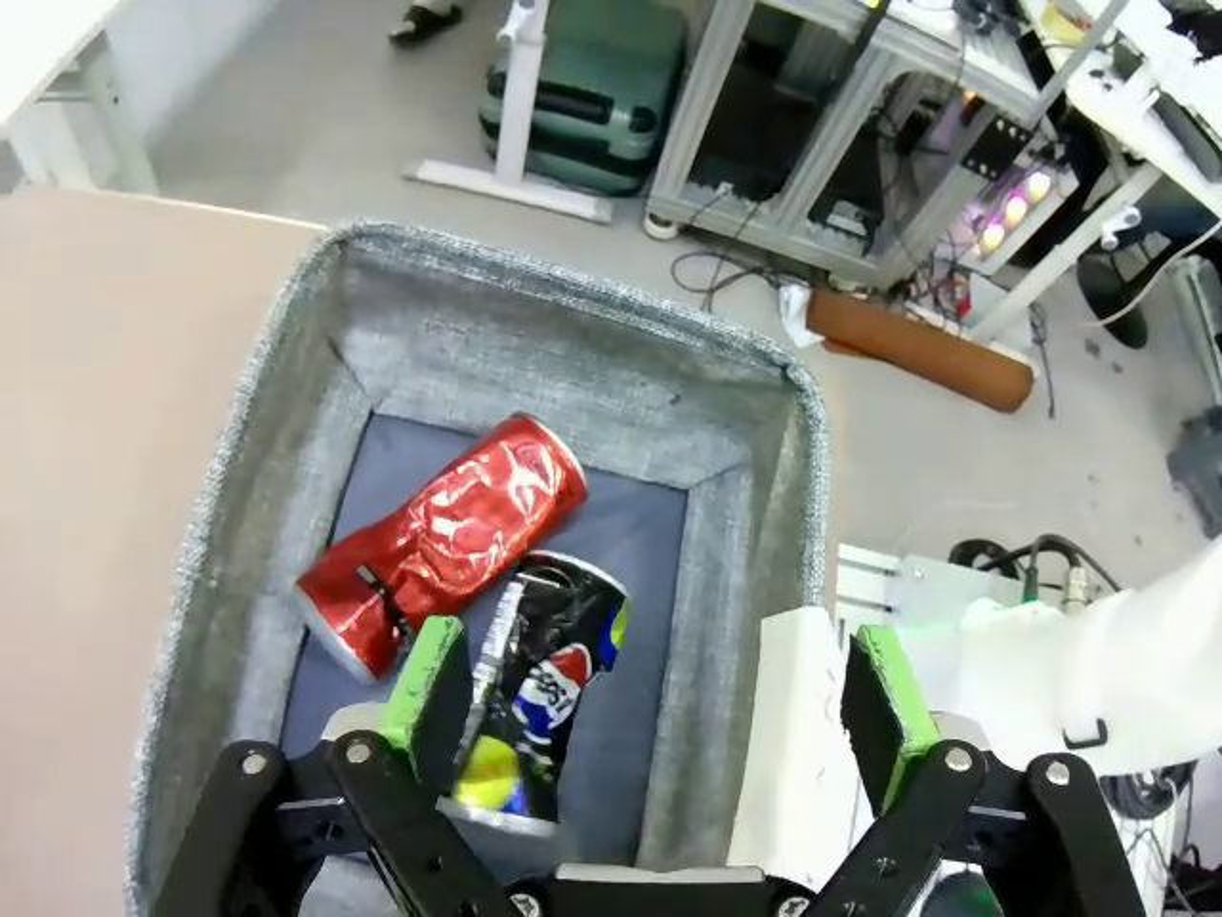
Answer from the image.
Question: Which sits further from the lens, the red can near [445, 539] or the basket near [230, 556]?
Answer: red can

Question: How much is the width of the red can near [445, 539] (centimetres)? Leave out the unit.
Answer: 4.7

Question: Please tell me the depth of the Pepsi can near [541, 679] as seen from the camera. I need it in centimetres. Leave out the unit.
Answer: 25.9

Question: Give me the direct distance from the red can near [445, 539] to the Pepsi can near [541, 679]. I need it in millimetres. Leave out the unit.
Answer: 66

